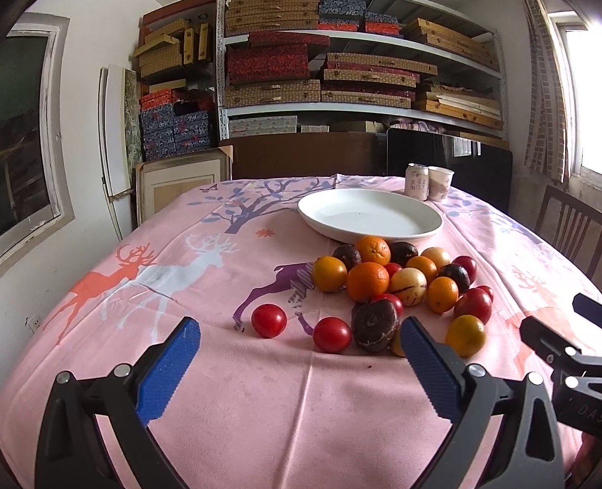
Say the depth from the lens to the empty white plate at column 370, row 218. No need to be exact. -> 44 centimetres
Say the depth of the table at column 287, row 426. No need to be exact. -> 13 centimetres
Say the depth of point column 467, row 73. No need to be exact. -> 123 centimetres
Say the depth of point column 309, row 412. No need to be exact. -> 14 centimetres
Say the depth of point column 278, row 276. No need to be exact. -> 29 centimetres
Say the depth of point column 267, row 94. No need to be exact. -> 114 centimetres
